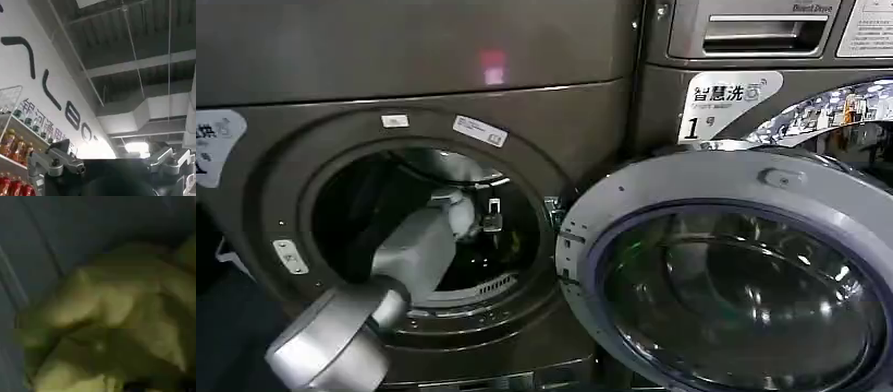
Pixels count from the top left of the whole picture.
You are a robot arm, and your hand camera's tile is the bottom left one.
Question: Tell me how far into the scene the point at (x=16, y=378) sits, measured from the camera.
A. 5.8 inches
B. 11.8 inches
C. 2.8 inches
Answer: B.

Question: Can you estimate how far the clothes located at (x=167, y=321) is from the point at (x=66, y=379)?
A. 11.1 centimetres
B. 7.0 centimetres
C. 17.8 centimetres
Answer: B.

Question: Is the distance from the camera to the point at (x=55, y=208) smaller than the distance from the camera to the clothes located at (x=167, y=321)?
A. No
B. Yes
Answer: A.

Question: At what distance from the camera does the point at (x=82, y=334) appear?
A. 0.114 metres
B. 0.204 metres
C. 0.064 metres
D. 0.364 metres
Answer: B.

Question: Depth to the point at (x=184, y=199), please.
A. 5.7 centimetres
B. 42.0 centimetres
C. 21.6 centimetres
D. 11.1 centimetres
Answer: C.

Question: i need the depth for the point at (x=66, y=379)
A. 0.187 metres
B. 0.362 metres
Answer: A.

